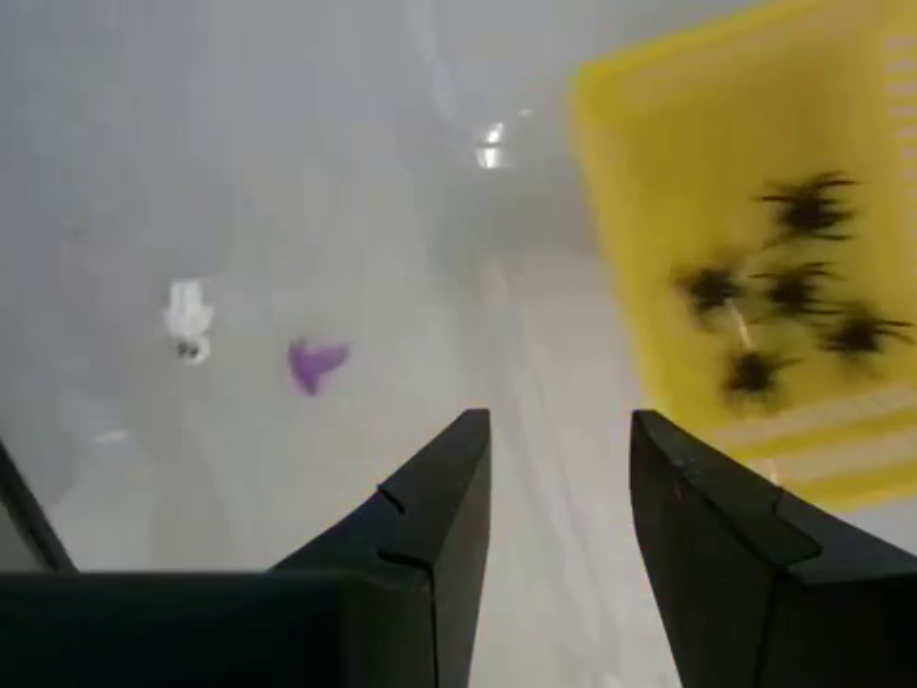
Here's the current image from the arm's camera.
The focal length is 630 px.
### If the gripper moved left, as seen from its wrist camera, would that carry it toward the black spider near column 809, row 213?
1. no 2. yes
1. no

### In a horizontally flipped, selfie-style version of this photo, is the black spider on the right or left?
1. right 2. left
2. left

### Cutting the print down the middle and keeping only the left piece, would you still have most of the yellow basket near column 872, row 88?
1. yes 2. no
2. no

